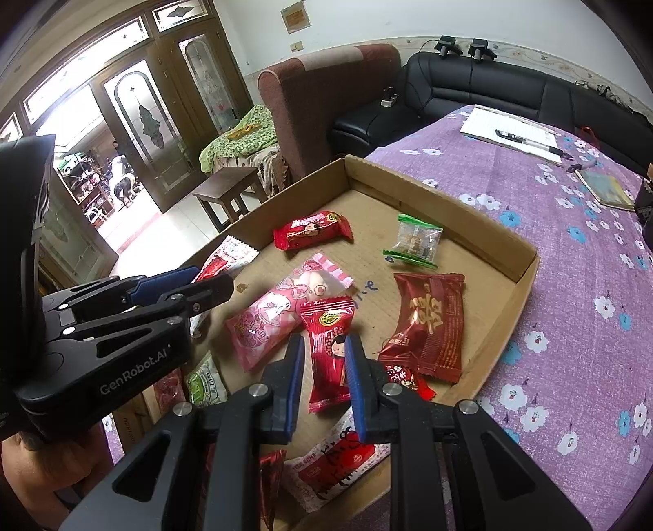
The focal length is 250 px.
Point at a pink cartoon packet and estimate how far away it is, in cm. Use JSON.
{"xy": [264, 325], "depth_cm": 15.7}
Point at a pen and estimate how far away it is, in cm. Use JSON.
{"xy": [504, 135], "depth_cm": 29.3}
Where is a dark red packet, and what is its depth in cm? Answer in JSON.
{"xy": [425, 343], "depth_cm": 12.8}
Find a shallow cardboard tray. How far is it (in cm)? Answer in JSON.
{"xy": [497, 262], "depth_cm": 16.0}
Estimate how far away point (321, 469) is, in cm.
10.1
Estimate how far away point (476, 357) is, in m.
0.128
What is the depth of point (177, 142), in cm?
217.2
